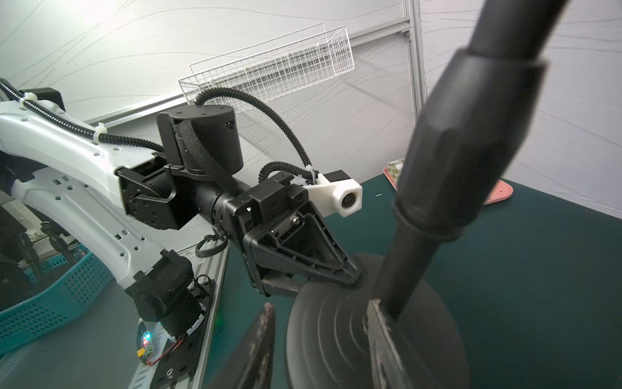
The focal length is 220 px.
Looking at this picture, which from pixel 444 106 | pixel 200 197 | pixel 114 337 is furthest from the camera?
pixel 114 337

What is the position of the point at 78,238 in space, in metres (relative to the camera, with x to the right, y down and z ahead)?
(-0.342, 0.064, 0.314)

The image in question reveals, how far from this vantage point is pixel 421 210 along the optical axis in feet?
0.215

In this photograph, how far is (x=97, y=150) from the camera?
252 millimetres

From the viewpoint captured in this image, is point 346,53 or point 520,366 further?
point 346,53

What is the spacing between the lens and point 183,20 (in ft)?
1.752

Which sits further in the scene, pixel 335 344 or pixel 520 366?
pixel 520 366

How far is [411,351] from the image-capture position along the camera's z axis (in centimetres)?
6.3

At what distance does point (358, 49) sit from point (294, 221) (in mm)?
626

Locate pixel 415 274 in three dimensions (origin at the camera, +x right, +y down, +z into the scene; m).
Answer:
(0.039, 0.030, 0.084)

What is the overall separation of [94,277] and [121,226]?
1.453 ft

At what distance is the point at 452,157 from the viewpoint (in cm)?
5.4

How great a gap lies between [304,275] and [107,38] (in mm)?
715

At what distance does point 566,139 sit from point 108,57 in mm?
1001

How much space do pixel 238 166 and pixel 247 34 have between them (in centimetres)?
50.5

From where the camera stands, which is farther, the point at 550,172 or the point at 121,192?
the point at 550,172

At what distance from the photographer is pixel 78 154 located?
0.254m

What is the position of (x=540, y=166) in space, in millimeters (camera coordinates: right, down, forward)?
(474, -49, 458)

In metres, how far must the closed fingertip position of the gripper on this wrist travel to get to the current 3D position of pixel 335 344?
0.055

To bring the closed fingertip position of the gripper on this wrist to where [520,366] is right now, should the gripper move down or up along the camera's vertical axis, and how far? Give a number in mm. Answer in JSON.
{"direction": "down", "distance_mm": 139}

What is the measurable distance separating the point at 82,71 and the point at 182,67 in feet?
0.733

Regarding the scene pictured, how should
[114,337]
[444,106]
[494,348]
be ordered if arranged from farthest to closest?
[114,337]
[494,348]
[444,106]

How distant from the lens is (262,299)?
0.448m

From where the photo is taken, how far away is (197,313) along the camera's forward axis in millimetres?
418

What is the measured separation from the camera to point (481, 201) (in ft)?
0.195

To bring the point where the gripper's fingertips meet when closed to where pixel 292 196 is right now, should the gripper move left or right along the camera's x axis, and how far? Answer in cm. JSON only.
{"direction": "left", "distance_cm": 2.1}

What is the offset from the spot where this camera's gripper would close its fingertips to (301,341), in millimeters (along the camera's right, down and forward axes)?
(-9, 37, 40)
